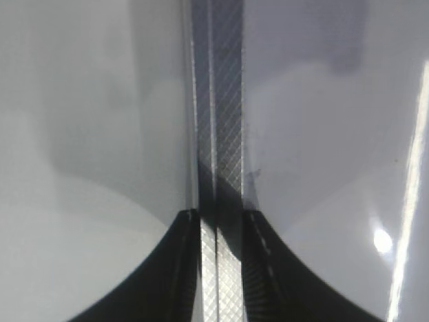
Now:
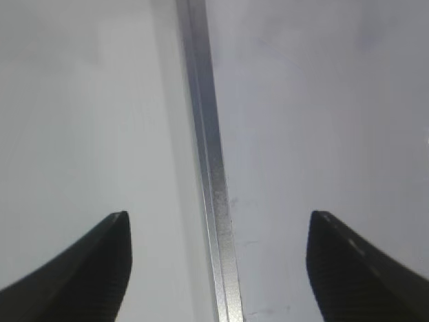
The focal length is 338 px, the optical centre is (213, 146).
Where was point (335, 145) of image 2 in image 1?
out of view
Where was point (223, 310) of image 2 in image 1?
out of view
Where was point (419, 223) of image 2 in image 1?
out of view
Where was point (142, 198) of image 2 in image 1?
[81, 153]
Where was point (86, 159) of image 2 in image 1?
out of view
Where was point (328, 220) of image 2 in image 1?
on the gripper
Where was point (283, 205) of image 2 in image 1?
[345, 180]
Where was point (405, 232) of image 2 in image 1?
out of view
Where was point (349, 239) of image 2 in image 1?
on the gripper
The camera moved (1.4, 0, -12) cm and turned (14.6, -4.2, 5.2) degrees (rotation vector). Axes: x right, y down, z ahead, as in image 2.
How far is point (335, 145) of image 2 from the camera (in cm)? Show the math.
Match in image 1: out of view, so can't triangulate
Estimated depth ≈ 24.5 cm
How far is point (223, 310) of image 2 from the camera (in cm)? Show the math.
Match in image 1: out of view, so can't triangulate
Estimated depth ≈ 24.8 cm
